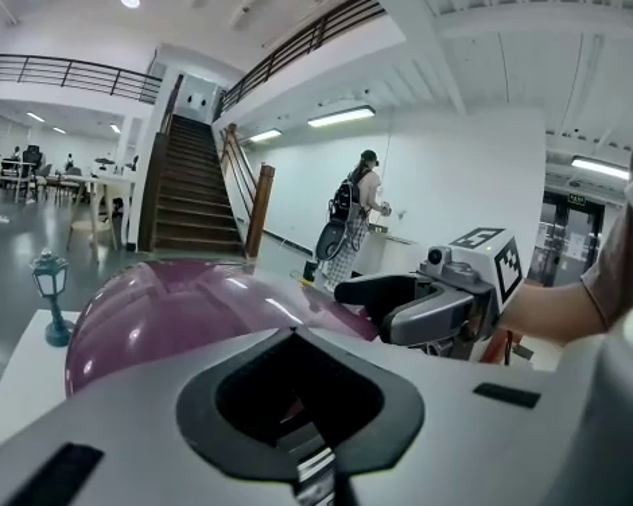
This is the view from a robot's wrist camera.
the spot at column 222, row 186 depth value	133.2 inches
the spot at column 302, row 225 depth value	150.3 inches
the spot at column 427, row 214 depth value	91.9 inches
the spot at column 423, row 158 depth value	91.1 inches
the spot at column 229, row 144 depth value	139.9 inches
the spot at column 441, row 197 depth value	87.1 inches
